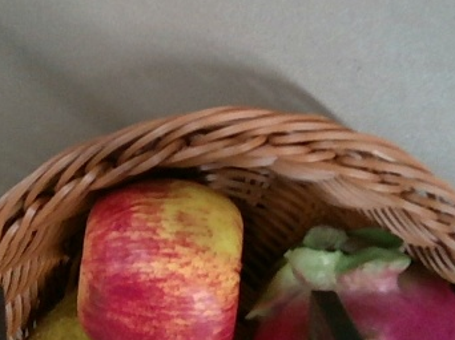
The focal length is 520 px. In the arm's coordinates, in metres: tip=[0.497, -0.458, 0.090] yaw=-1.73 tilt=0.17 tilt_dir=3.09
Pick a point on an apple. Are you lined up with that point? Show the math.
Apple: at (160, 271)
Spot straight below the gripper: (159, 304)
Gap right in the image ≈ 0.001 m
Gap up in the image ≈ 0.010 m
Image right, in the arm's axes = (cos(yaw), sin(yaw)) = (cos(-1.73), sin(-1.73)) = (-0.159, -0.987)
Image up, in the arm's axes = (-sin(yaw), cos(yaw)) = (0.987, -0.159)
Move = gap right × image right + gap up × image up = 0.001 × (-0.159, -0.987) + 0.010 × (0.987, -0.159) = (0.010, -0.003) m
Goal = tip + move = (0.497, -0.458) + (0.010, -0.003) = (0.507, -0.461) m
Distance to move = √(0.010² + (-0.003)²) = 0.010 m
Lined up (within 0.02 m)? 0.010 < 0.02, so yes
